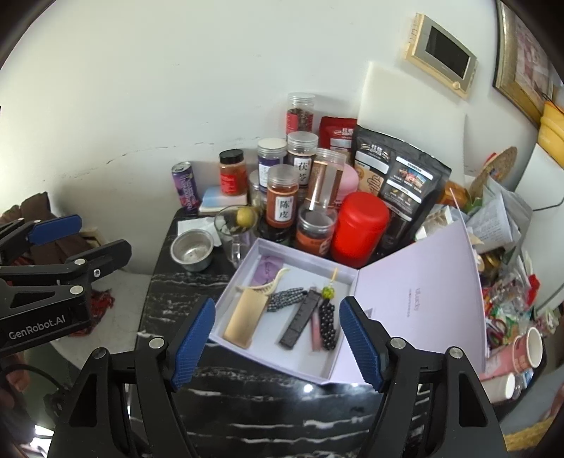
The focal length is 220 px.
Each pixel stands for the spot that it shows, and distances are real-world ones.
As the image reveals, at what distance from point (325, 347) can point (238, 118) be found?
51.3 cm

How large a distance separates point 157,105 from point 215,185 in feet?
0.913

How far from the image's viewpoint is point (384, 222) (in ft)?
1.226

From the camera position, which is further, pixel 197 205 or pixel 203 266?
pixel 197 205

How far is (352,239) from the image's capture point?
41.1 cm

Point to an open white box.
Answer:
(302, 363)

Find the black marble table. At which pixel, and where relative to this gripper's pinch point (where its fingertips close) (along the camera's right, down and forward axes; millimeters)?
(247, 405), offset (-52, 240, 155)

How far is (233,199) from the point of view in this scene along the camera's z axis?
21.10 inches

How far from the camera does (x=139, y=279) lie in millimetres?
746

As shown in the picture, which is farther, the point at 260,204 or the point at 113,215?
the point at 113,215

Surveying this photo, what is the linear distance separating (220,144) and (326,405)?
60.2 cm

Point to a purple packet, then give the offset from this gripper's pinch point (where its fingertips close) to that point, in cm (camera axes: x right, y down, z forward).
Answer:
[268, 269], offset (-2.1, 2.4, 31.8)

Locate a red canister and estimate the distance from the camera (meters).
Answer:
[359,232], 0.393 meters

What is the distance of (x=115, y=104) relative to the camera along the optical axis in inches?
14.12

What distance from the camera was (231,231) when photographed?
52.4cm

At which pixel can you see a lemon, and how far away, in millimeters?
(245, 218), 505 millimeters

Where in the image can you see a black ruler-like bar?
(301, 322)

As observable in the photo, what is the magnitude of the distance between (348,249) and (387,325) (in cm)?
20.9

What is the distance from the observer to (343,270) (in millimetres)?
420

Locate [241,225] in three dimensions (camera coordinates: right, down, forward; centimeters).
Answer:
(-8.6, -3.6, 51.5)

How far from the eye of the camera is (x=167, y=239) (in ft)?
1.722

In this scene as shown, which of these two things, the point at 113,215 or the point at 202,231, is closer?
the point at 202,231

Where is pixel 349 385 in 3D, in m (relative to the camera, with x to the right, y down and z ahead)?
(0.127, 0.256, 0.306)
